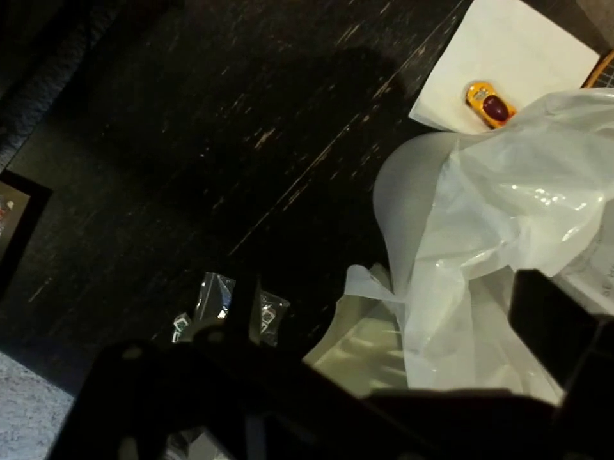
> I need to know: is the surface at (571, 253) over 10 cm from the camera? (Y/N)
Y
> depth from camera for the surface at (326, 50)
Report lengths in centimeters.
53.9
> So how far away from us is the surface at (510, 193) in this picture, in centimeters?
27.2
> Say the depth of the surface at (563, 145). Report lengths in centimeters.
26.9
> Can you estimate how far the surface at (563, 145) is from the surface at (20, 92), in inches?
38.6
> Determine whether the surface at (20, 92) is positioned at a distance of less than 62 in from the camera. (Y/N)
Y
